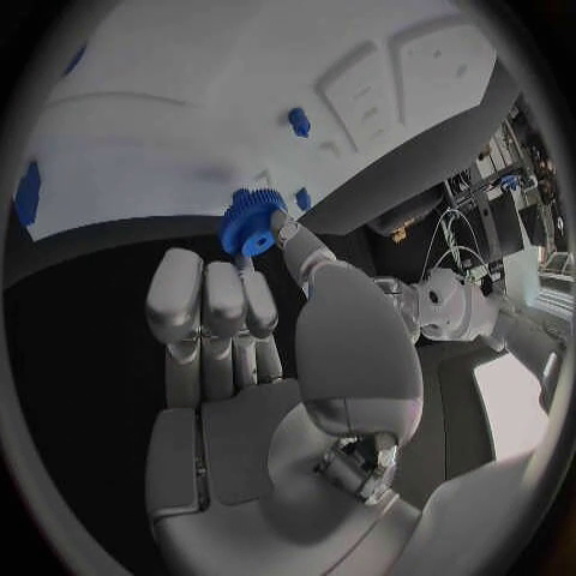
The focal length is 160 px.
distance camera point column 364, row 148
I'd say 15.9 cm.

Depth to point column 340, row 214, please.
Estimated at 39.5 cm.

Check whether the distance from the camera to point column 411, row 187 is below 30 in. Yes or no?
Yes

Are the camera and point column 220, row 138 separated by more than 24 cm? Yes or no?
No

